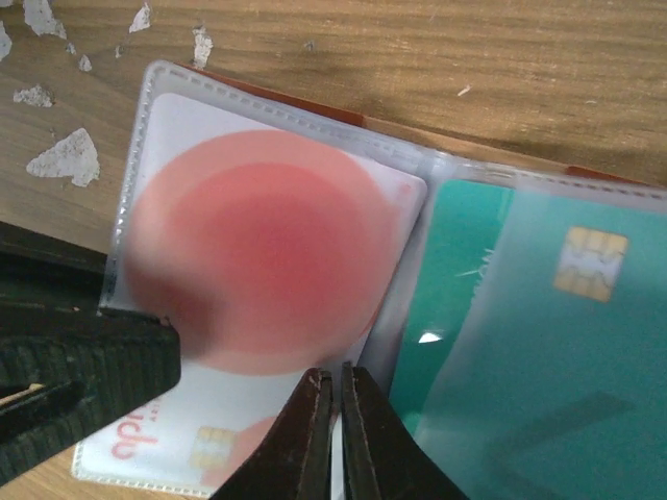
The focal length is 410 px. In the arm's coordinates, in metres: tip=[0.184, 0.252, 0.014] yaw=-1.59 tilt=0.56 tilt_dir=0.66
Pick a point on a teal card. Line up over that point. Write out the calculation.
Teal card: pixel (469, 208)
Going straight down, the gripper lands at: (337, 391)
Error right in the image: about 0.030 m
Error up in the image: about 0.042 m
Image right, in the arm's axes = (cos(yaw), sin(yaw)) = (cos(-1.59), sin(-1.59)) = (-0.019, -1.000)
Image up, in the arm's axes = (-sin(yaw), cos(yaw)) = (1.000, -0.019)
Move = error right * image right + error up * image up = 0.030 * (-0.019, -1.000) + 0.042 * (1.000, -0.019) = (0.041, -0.031) m
Target = tip + move = (0.184, 0.252) + (0.041, -0.031) = (0.225, 0.221) m
Length of the move = sqrt(0.041^2 + (-0.031)^2) = 0.051 m
Already lined up (within 0.02 m)? 0.051 >= 0.02, so no
